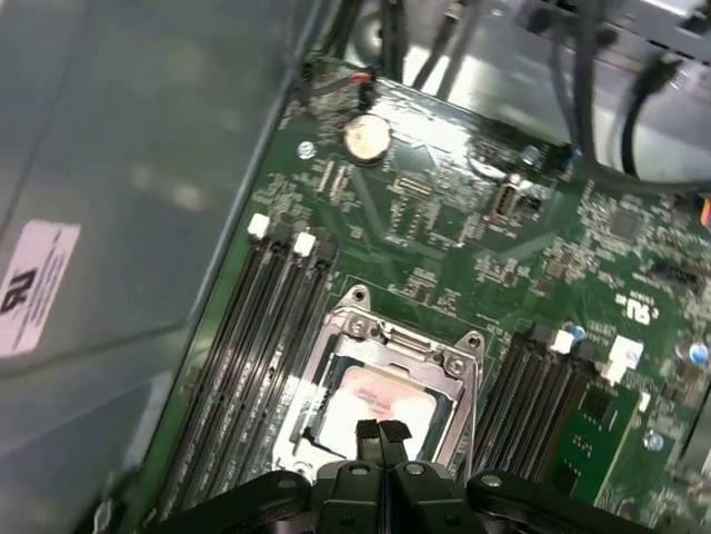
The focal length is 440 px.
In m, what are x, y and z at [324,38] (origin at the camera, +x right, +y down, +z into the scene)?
(-0.013, -0.112, 0.211)

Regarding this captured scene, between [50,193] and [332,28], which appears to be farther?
[332,28]

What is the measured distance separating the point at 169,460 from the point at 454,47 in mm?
237

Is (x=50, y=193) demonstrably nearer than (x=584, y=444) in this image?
Yes

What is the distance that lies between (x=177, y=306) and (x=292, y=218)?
0.062m

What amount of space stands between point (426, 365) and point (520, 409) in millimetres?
48

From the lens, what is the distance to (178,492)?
19.9 centimetres

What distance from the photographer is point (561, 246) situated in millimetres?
199

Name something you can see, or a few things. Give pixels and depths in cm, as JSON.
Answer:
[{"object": "motherboard", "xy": [444, 239], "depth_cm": 19.9}, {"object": "cpu cover", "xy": [388, 344], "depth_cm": 19.4}]

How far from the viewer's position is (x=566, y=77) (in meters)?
0.211

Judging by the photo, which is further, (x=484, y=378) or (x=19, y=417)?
(x=484, y=378)

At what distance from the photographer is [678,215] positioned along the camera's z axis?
19.8 centimetres

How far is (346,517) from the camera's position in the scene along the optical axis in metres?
0.088

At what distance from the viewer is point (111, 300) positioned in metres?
0.125

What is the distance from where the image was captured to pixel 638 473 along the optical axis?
198 mm

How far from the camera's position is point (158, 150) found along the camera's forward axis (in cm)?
11.8

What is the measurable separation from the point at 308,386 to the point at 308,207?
0.081m

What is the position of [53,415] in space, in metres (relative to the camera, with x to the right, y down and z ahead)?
(-0.082, 0.039, 0.119)
